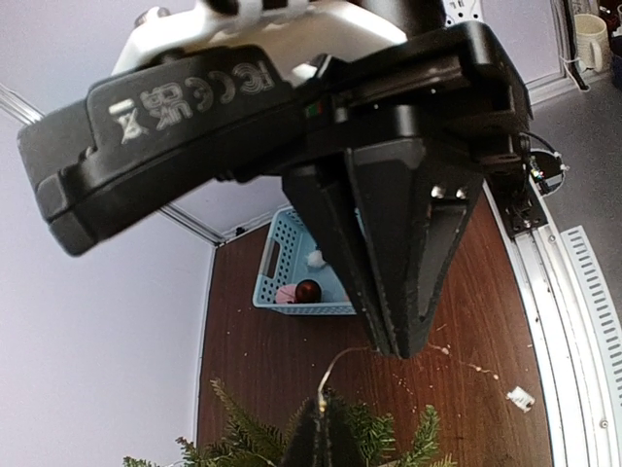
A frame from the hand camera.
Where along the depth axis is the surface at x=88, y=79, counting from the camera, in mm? around 506mm
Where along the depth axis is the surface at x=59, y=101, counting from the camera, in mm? around 531mm
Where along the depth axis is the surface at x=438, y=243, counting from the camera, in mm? around 121mm
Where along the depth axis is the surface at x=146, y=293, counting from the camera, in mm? around 710mm
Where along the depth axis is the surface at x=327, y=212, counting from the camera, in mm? around 107mm
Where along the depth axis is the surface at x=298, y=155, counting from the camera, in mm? around 103mm
